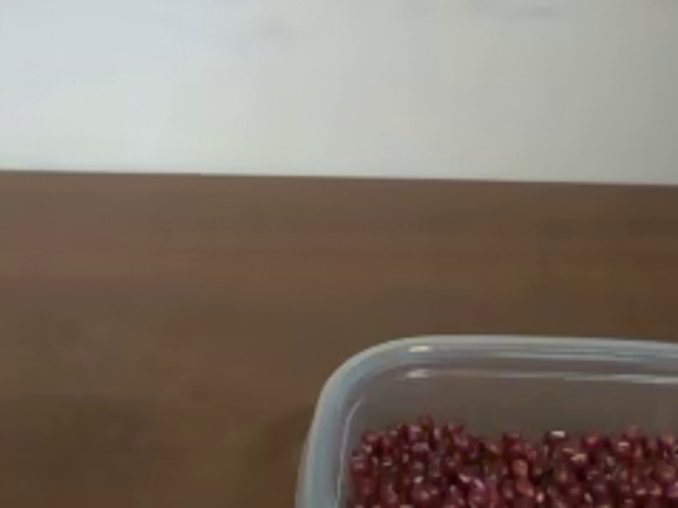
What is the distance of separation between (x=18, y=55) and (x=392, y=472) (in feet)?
1.441

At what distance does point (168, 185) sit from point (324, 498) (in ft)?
1.327

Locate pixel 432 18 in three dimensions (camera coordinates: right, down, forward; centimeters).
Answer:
(5.9, -14.7, 57.8)

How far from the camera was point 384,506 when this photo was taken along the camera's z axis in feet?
0.918

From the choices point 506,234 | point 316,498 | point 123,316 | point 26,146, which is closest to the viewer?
point 316,498

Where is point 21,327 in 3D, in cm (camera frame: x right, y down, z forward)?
(-15.9, 3.7, 46.9)

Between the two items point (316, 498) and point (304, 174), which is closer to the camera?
point (316, 498)

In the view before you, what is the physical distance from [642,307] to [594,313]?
0.028 metres

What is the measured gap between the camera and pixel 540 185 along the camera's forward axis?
2.021 ft

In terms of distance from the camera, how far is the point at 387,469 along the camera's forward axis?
293mm

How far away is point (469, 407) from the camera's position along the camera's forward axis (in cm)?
31.6

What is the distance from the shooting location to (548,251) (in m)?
0.533

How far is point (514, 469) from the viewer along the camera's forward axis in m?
0.291

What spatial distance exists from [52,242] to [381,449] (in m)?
0.321

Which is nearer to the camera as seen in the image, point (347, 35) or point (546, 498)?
point (546, 498)

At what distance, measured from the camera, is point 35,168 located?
649 mm

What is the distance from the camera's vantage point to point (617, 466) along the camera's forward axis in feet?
0.958

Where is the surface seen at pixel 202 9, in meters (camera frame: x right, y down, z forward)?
(-0.085, -0.153, 0.588)

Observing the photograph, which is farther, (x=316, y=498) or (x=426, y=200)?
(x=426, y=200)

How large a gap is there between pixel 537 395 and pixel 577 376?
1.5cm

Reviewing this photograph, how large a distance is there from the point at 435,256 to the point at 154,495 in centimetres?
23.1

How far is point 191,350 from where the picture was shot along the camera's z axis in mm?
448

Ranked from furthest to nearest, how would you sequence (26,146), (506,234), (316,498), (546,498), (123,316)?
(26,146) > (506,234) > (123,316) > (546,498) > (316,498)
